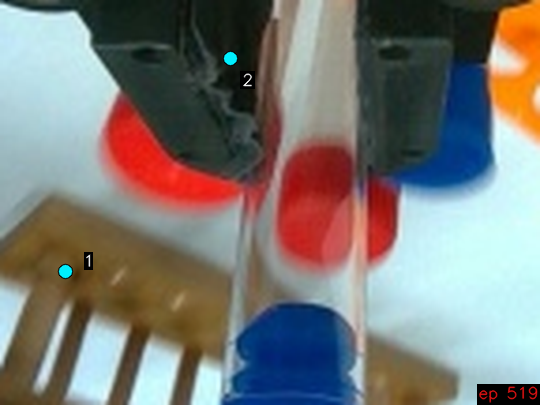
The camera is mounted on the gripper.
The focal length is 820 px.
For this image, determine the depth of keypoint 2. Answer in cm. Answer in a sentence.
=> Keypoint 2 sits 8.5 cm from the camera.
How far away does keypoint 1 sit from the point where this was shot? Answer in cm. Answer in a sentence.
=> Looking through the camera, keypoint 1 is about 35.7 cm away.
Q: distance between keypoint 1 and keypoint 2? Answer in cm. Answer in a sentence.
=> A straight line from keypoint 1 to keypoint 2 would be 28.6 cm long.
